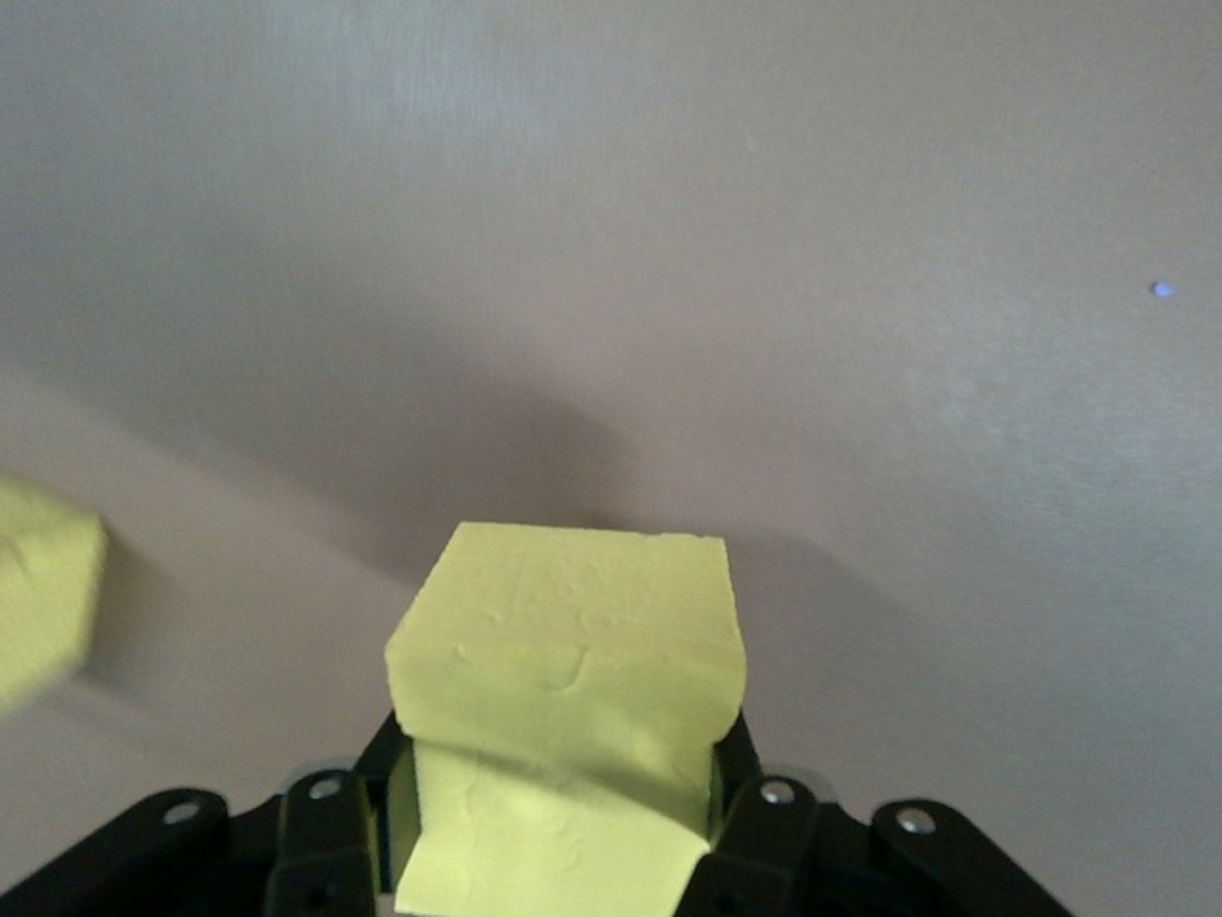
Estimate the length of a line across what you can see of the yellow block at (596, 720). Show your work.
Real span ≈ 5.9 cm
Endpoints: (400, 720), (732, 720)
Apparent span = 732 - 400 = 332 px
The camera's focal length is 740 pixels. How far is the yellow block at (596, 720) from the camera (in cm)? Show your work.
Distance = focal length * real span / apparent span = 740 * 5.9 / 332 = 13.2 cm
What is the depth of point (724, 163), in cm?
20.8
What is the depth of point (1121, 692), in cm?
24.0
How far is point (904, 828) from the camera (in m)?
0.104
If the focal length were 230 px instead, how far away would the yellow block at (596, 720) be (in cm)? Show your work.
Distance = focal length * real span / apparent span = 230 * 5.9 / 332 = 4.1 cm
